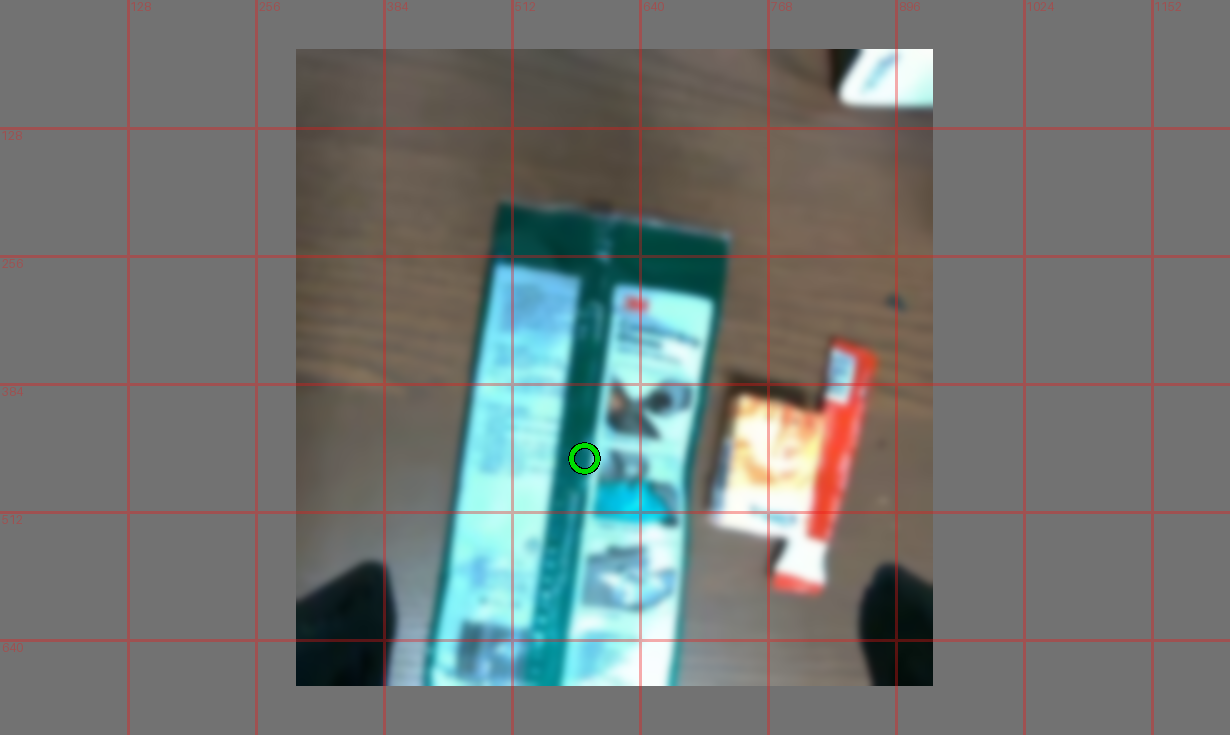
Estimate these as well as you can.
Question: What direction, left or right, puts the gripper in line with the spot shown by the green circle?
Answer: Left!

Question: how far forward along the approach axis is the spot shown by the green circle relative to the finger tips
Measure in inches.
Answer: Approximately 8.3 inches.

